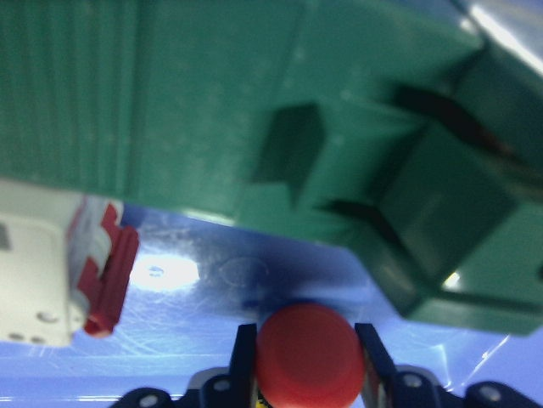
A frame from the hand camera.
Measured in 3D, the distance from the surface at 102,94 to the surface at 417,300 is 5.4 cm.
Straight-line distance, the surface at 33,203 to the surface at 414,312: 6.3 cm.
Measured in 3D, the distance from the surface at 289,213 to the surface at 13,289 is 5.4 cm.
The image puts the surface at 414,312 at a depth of 6.1 cm.
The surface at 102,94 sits 5.3 cm from the camera.
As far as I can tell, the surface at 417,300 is 6.0 cm from the camera.
